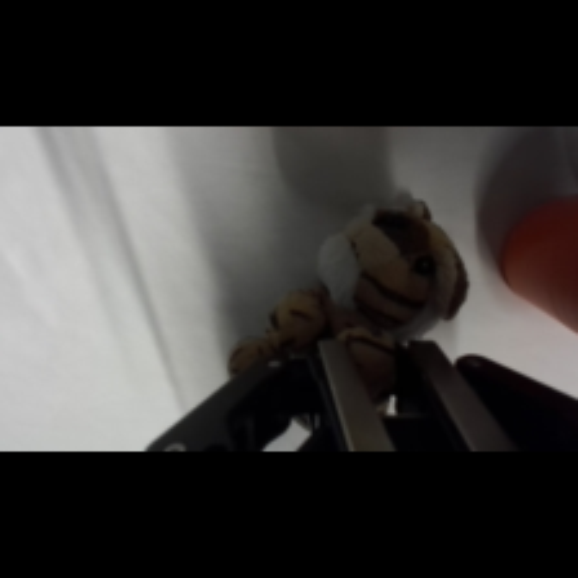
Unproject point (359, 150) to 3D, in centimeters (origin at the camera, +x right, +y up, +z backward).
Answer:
(3.5, 7.2, -15.8)

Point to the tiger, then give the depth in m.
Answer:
(388,277), 0.117 m

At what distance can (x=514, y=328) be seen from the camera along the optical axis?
18.1cm

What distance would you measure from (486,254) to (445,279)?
0.076 meters

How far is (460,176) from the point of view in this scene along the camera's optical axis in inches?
6.31

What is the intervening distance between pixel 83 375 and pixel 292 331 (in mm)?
148

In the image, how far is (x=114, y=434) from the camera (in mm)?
204

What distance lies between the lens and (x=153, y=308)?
182 millimetres

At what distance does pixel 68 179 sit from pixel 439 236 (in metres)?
0.184

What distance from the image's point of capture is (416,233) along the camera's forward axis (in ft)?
0.391

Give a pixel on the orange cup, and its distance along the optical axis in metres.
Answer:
[548, 254], 0.135 metres

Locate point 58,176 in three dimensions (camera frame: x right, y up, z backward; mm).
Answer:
(-122, 61, -164)

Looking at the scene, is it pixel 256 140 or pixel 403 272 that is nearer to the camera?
pixel 403 272

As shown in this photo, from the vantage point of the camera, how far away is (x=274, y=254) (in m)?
0.172

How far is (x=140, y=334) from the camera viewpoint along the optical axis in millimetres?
186

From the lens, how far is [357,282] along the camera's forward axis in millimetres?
121

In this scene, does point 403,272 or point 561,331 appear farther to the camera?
point 561,331

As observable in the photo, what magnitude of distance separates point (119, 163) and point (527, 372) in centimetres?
26.0

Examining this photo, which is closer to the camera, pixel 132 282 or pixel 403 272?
pixel 403 272
